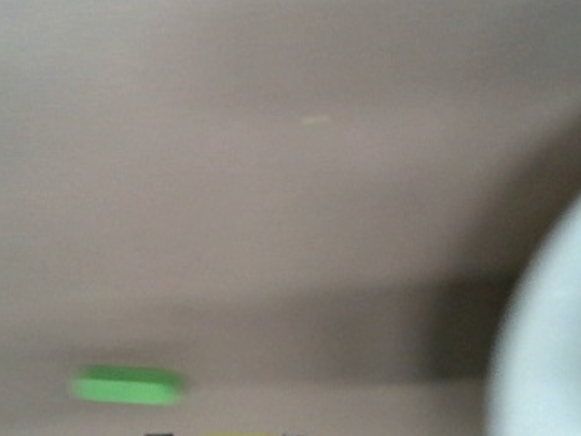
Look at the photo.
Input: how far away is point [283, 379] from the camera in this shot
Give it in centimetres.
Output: 23.0 centimetres.
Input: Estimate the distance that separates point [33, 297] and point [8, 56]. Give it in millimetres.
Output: 75 millimetres.
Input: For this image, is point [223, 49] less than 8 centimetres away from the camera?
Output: No.
